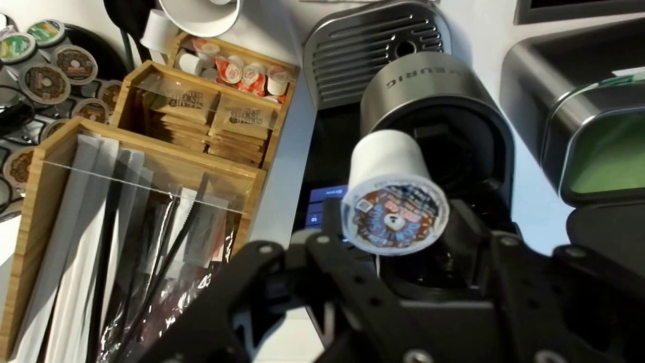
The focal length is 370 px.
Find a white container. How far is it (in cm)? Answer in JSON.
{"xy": [395, 210], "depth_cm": 15.6}
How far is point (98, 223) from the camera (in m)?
0.32
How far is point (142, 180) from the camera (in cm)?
33.1
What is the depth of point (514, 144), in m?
0.28
